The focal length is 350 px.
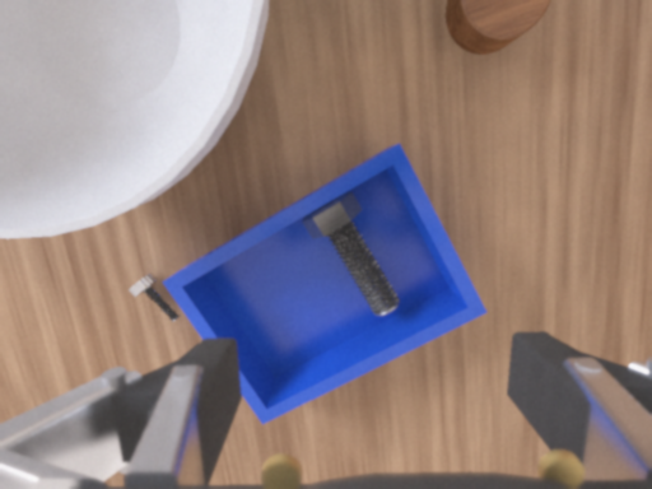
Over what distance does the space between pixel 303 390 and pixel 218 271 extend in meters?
0.078

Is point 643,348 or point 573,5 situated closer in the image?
point 573,5

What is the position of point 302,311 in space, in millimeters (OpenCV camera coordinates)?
(-13, 38, 199)

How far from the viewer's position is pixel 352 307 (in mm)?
197

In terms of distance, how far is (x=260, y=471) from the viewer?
0.743ft

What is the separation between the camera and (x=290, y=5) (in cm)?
16.8

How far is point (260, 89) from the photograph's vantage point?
0.176 m

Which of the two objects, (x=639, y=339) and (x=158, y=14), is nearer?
(x=158, y=14)

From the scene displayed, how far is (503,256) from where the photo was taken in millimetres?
192

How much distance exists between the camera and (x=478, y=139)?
0.588 feet

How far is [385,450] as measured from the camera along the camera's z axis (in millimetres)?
221

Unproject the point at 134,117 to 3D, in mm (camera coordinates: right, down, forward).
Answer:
(-95, -63, 175)

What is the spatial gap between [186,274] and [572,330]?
21.3 centimetres

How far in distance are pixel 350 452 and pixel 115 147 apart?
0.724 feet

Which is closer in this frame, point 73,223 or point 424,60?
point 73,223

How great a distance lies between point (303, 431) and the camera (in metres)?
0.219

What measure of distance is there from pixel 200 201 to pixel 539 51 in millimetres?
186
